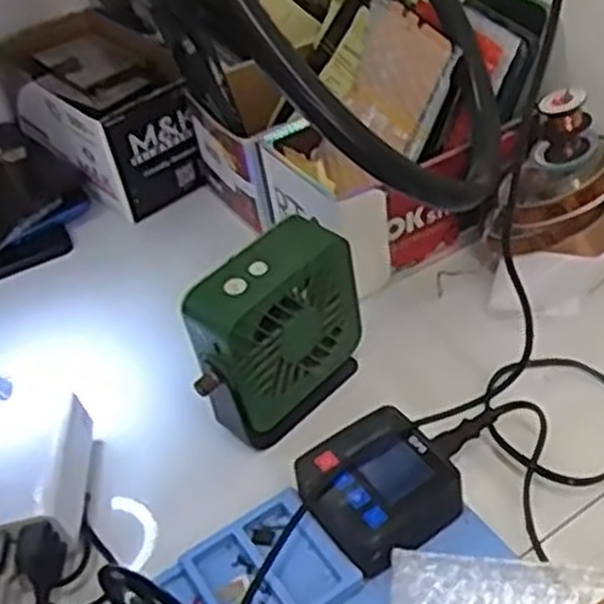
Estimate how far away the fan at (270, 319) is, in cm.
49.8
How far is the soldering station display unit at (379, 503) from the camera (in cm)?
45.8
